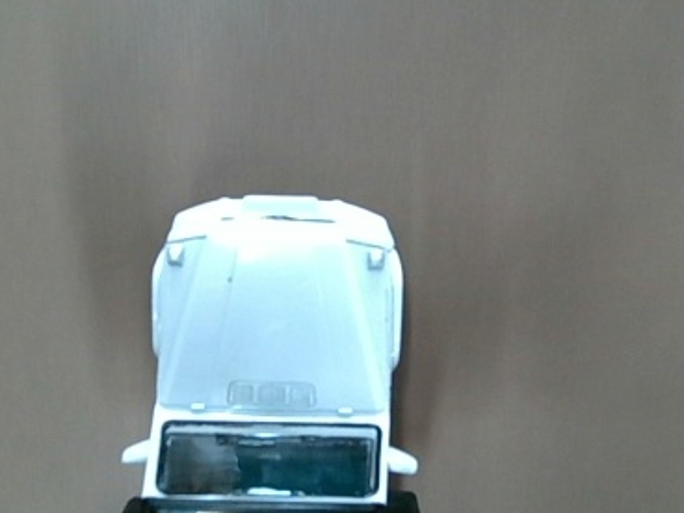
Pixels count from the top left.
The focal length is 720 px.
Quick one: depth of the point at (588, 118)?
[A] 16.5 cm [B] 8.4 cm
[A] 16.5 cm
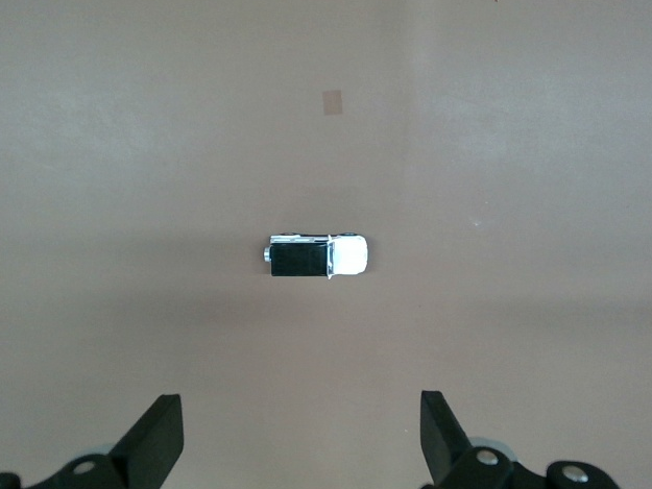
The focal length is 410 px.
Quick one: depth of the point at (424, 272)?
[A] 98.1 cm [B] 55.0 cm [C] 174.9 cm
[B] 55.0 cm
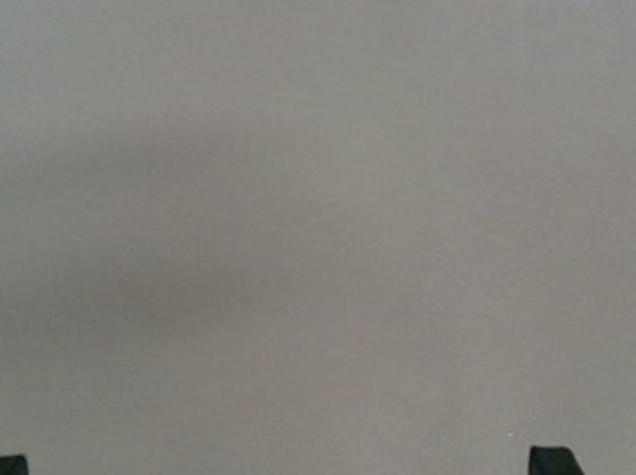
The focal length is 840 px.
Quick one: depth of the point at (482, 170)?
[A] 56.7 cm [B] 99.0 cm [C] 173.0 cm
[A] 56.7 cm
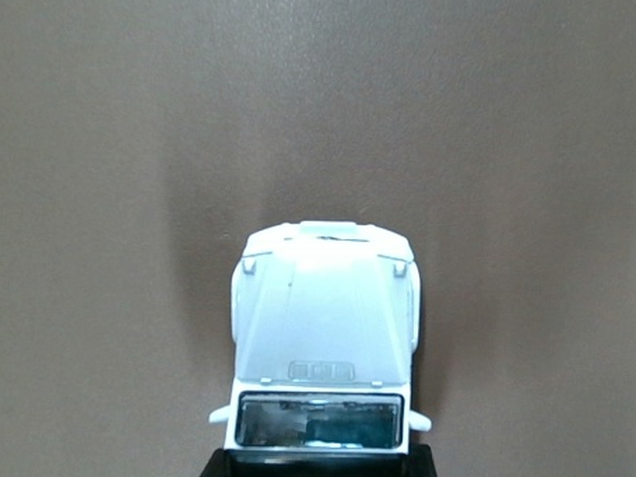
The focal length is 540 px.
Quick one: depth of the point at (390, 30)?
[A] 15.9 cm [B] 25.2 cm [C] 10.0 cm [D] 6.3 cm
[A] 15.9 cm
